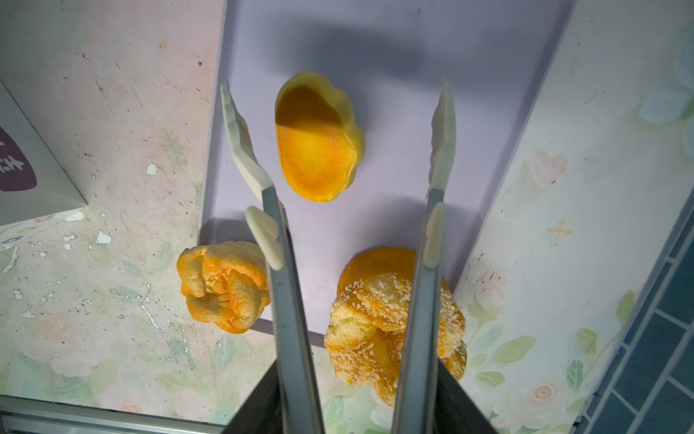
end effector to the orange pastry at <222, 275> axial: 12.5 cm
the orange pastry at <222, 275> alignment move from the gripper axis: Left by 12.0 cm and down by 5.3 cm
